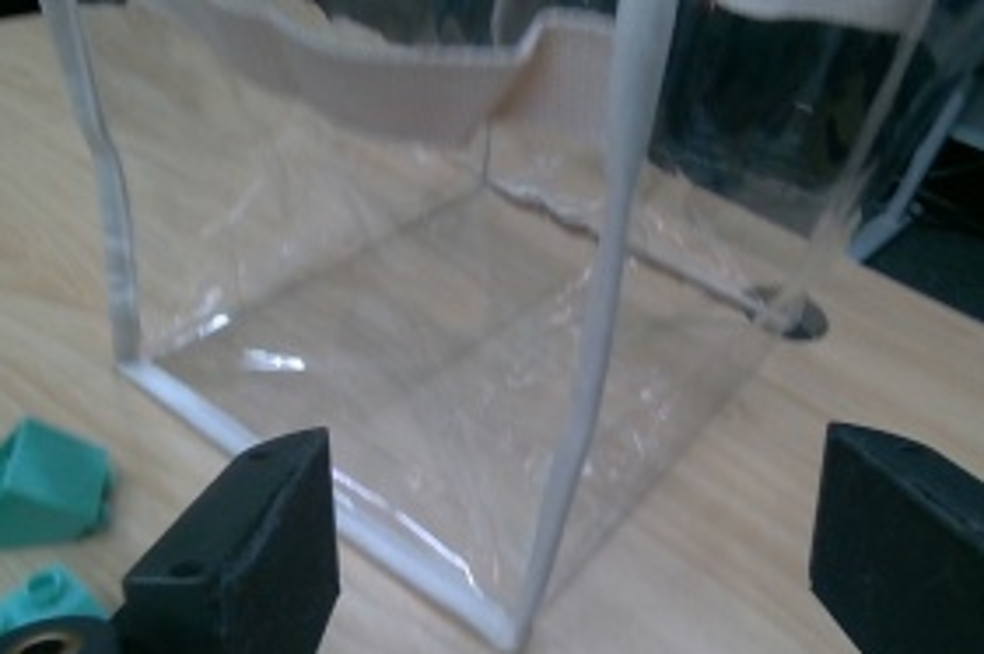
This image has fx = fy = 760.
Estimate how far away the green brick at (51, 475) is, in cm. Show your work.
Physical size ≈ 3.8 cm
Endpoints: (26, 543), (66, 435)
Size in the image = √((66 − 26)² + (543 − 435)²) = 115 px
Depth = focal length × physical size ÷ size in the image = 760 × 3.8 ÷ 115 = 25.1 cm
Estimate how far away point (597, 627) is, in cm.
26.0
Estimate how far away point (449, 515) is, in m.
0.285
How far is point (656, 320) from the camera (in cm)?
38.5
